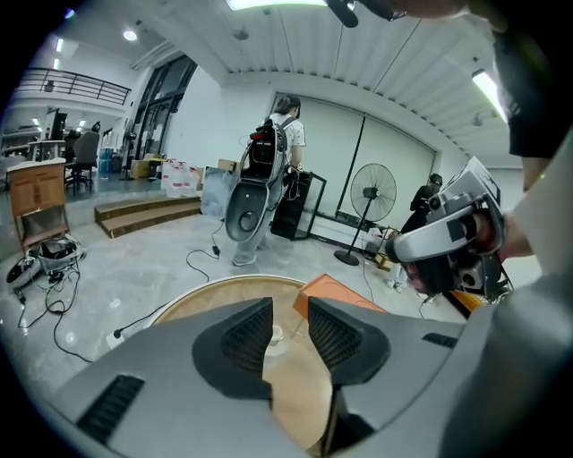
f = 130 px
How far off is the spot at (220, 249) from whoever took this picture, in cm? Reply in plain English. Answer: The camera is separated from the spot at (220, 249) by 134.9 cm.
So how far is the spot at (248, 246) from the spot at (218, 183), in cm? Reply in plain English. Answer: Measured point to point, the spot at (248, 246) and the spot at (218, 183) are 137.9 cm apart.
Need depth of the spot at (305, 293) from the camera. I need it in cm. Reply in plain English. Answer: Along the camera's viewing axis, the spot at (305, 293) is 34.5 cm out.
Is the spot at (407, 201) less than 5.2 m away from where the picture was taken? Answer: Yes
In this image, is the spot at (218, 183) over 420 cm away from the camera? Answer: No
